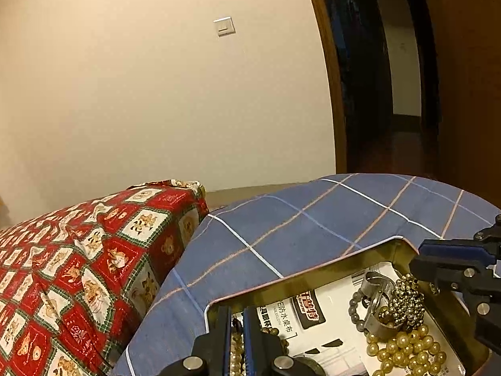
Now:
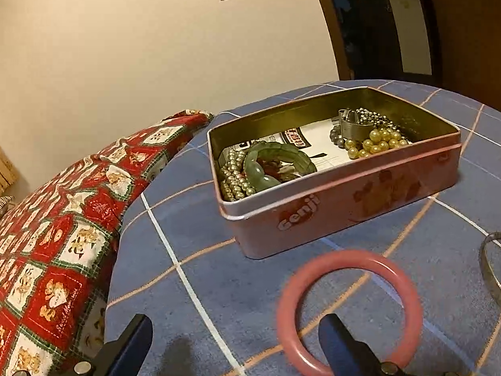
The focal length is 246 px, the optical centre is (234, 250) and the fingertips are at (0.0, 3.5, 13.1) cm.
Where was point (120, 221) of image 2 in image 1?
[104, 360]
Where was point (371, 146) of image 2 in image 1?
[396, 351]
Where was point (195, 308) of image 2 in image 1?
out of view
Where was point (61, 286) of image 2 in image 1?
out of view
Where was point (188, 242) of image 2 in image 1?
out of view
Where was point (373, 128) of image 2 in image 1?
[402, 330]
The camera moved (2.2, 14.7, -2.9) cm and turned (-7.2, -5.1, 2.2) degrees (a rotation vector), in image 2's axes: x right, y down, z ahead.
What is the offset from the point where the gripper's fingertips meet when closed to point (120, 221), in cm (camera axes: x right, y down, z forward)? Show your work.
In image 1: (104, 360)
Lens distortion: too large to triangulate
Depth by eye ≈ 30.7 cm
Right of the camera ≈ -15.5 cm
Down from the camera ≈ -3.9 cm
Offset = (right, down, depth) - fingertips = (-15.5, -3.9, 30.7) - (0.0, 3.5, 13.1) = (-15.5, -7.4, 17.6) cm
Would the fingertips close on that exact spot? no
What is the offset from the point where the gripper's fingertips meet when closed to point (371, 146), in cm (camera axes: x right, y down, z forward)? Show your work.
In image 1: (396, 351)
Lens distortion: too large to triangulate
Depth by eye ≈ 17.7 cm
Right of the camera ≈ 12.0 cm
Down from the camera ≈ -9.1 cm
Offset = (right, down, depth) - fingertips = (12.0, -9.1, 17.7) - (0.0, 3.5, 13.1) = (12.0, -12.6, 4.6) cm
Would the fingertips close on that exact spot? no
